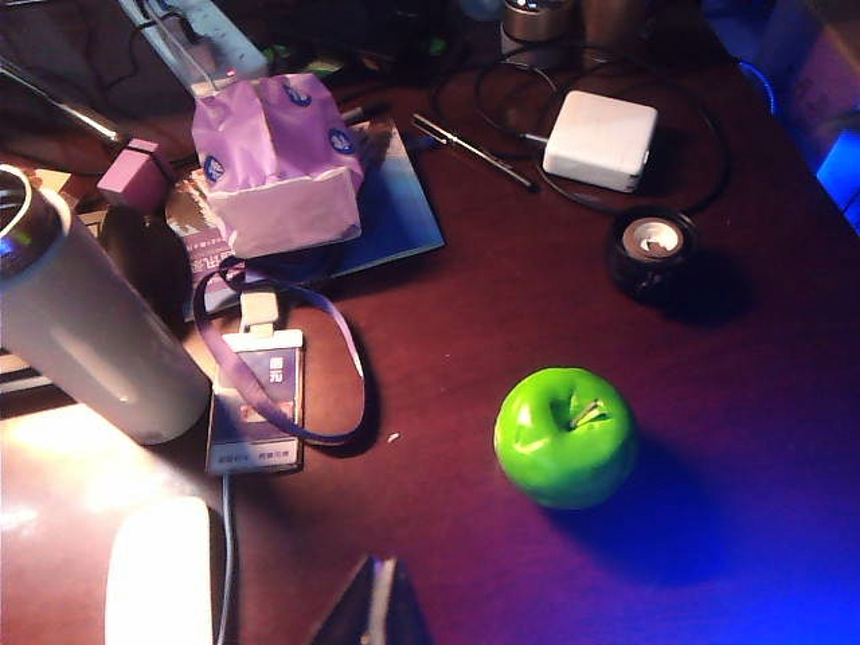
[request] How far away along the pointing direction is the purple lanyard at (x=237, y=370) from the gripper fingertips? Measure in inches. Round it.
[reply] Around 12 in.
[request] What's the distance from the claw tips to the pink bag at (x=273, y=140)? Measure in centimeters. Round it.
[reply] Around 39 cm.
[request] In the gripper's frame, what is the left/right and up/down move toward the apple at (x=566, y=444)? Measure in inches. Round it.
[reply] Right: 3 in, then down: 5 in.
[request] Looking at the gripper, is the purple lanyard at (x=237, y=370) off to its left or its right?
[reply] Left.
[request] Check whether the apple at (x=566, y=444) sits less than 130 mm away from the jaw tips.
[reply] No.
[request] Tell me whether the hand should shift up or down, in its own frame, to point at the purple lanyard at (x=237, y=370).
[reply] Down.
